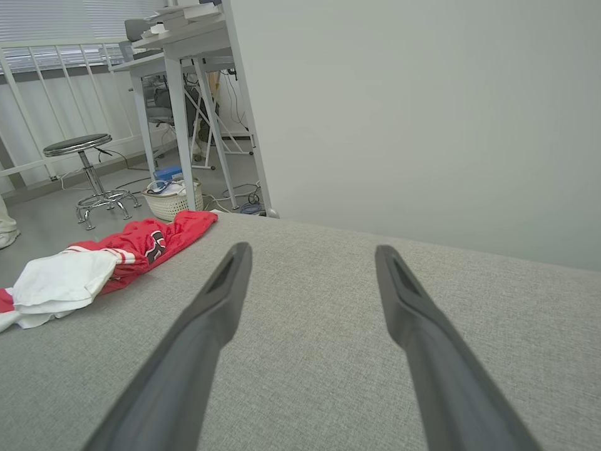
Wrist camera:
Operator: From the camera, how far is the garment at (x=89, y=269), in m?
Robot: 0.378m.
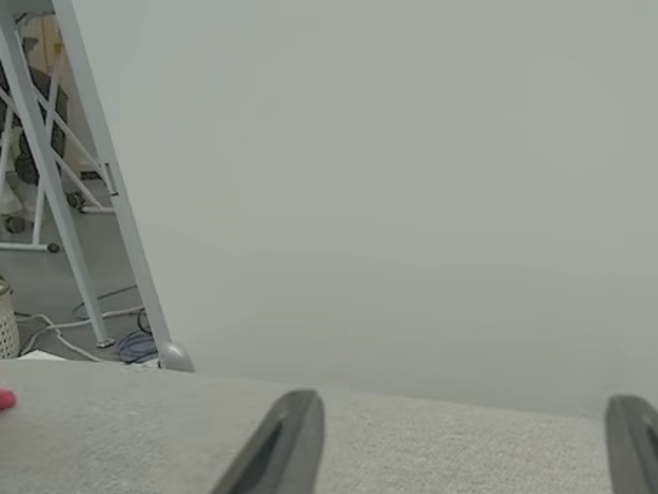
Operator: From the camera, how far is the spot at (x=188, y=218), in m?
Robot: 0.772m.
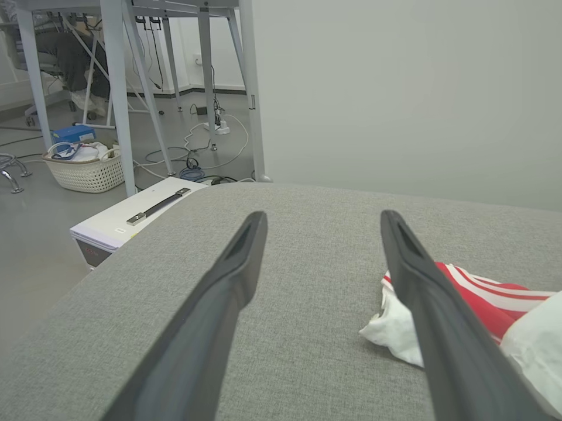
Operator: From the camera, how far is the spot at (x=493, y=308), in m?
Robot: 0.213m.
